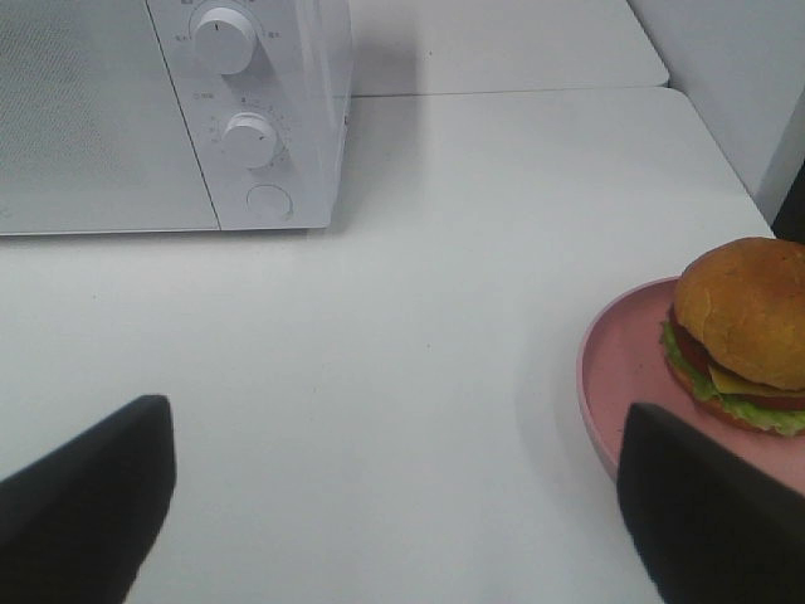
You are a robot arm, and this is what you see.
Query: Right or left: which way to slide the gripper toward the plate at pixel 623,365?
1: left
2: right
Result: 2
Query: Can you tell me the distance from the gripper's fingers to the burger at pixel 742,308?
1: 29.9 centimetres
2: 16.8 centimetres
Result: 1
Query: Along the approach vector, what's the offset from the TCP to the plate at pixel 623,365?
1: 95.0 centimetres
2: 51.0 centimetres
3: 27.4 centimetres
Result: 3
